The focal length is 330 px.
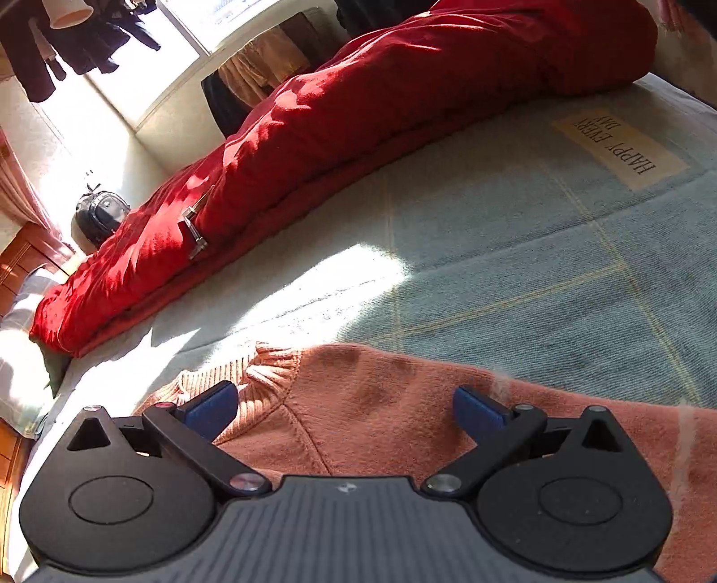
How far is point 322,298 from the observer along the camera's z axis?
27.9 centimetres

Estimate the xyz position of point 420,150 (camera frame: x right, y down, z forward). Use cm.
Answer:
(8.7, -18.8, 36.0)

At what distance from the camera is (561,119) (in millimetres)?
264

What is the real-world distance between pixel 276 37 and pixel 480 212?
4.513ft

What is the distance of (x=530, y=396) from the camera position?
0.445 feet

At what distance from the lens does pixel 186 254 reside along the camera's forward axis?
1.626ft

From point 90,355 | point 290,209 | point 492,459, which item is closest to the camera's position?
point 492,459

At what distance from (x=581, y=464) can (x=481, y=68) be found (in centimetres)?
38.4

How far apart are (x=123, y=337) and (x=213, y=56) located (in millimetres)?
1895

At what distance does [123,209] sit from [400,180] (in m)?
1.827

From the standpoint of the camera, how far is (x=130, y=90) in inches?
64.46

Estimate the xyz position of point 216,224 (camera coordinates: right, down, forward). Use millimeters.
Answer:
(-193, -123, 458)

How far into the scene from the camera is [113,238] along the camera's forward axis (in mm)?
952

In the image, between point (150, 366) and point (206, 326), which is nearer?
point (206, 326)

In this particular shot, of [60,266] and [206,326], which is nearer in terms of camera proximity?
[206,326]

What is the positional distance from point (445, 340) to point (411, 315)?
3.3 cm

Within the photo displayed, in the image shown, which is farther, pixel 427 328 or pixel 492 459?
pixel 427 328

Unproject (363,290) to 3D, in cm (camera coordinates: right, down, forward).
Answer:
(1.3, -1.3, 25.8)

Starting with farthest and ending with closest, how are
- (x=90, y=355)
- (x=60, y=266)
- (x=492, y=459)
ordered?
1. (x=60, y=266)
2. (x=90, y=355)
3. (x=492, y=459)

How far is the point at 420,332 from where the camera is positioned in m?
0.207

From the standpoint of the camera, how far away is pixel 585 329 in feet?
0.488

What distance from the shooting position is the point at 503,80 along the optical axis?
0.283 m

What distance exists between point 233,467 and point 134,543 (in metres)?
0.029
